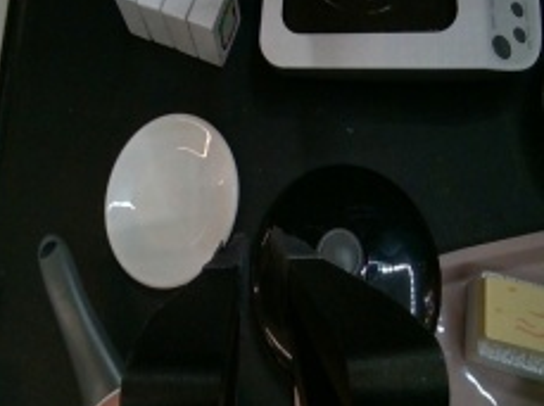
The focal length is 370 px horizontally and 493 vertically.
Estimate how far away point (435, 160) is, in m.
0.255
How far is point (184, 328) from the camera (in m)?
0.083
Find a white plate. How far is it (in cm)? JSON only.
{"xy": [174, 191], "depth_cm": 27.6}
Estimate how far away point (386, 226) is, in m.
0.224
